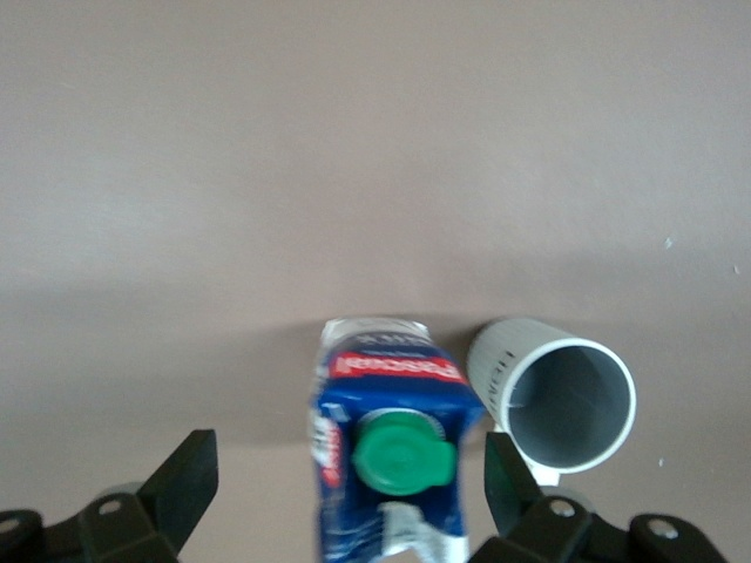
(1) how far is the cup at <568, 405> away from the gripper tips
Use cm. Spell it out.
Solution: twenty-one centimetres
(2) The gripper must shift which way to line up with the carton at <387, 459>, left or right?
Solution: right
(3) What's the z-distance of the carton at <387, 459> from the camera in cm? Spell it out.
Solution: sixteen centimetres
